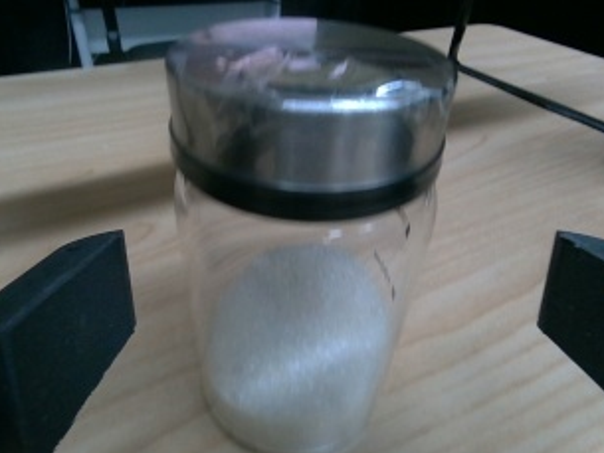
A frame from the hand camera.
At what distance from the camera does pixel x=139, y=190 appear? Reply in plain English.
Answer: Estimated at 0.152m.
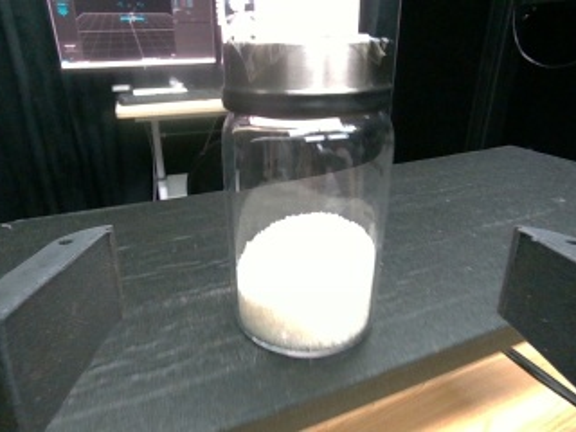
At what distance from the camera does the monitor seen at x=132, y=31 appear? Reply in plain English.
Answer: Estimated at 1.648m.
